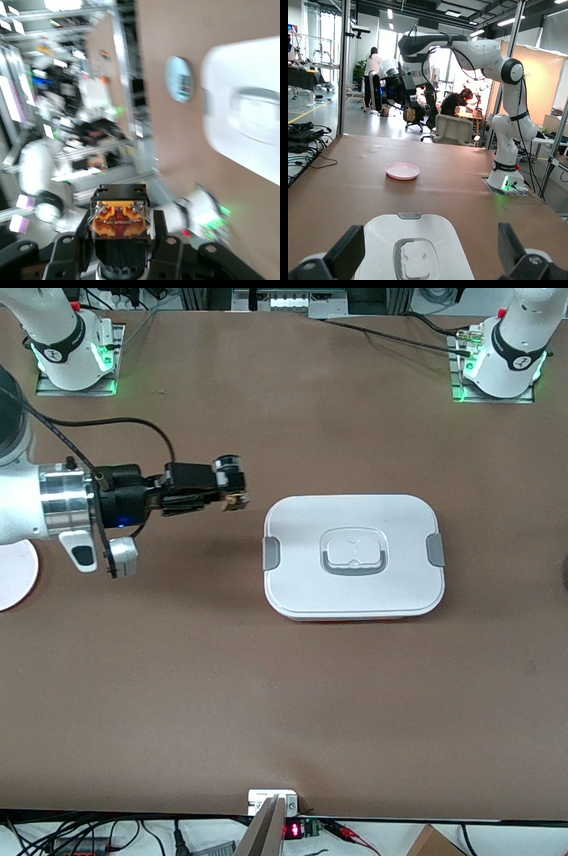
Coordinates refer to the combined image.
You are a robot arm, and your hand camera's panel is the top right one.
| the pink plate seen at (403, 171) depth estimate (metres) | 1.22 |
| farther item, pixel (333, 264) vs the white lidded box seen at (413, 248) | white lidded box seen at (413, 248) |
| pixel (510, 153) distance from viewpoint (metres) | 1.15 |
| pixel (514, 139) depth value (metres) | 1.11 |
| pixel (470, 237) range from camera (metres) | 0.80 |
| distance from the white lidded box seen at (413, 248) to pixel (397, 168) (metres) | 0.76 |
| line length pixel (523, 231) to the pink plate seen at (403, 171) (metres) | 0.66 |
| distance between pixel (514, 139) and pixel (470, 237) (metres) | 0.55 |
